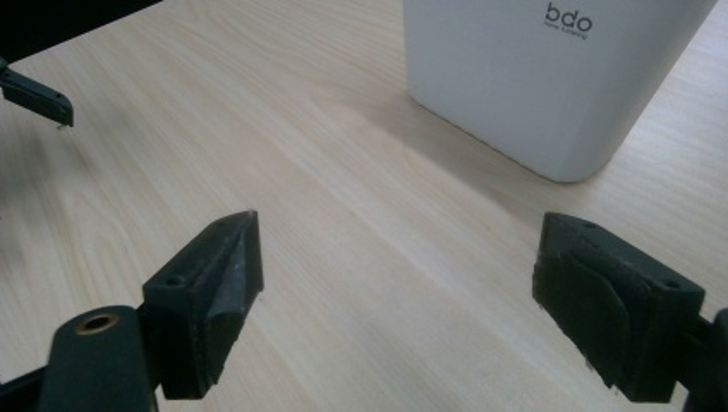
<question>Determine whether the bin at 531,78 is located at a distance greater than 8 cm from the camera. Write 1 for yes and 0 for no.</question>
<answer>1</answer>
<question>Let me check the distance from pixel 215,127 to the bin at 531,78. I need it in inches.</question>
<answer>8.7 in</answer>
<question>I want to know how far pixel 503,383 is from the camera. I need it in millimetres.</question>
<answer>165 mm</answer>
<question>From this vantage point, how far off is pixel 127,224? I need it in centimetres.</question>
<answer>23.8 cm</answer>
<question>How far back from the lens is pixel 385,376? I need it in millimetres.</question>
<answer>171 mm</answer>
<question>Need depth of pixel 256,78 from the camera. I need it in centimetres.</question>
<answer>31.7 cm</answer>
